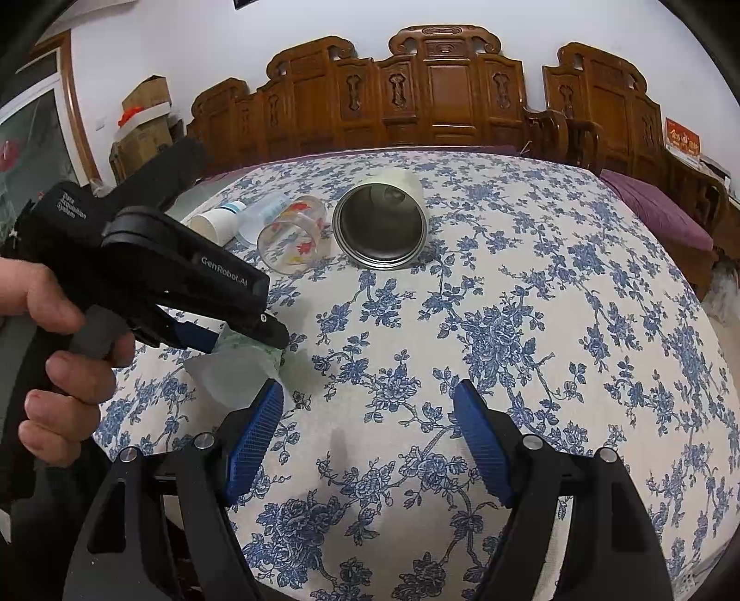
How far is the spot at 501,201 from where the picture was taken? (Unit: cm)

Maybe 37.9cm.

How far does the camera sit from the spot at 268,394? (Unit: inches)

Somewhere near 4.2in.

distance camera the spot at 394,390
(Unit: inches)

About 7.5in from the camera.

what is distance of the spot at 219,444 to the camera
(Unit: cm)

Maybe 7.3cm.

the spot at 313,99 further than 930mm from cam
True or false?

true

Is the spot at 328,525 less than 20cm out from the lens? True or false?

true

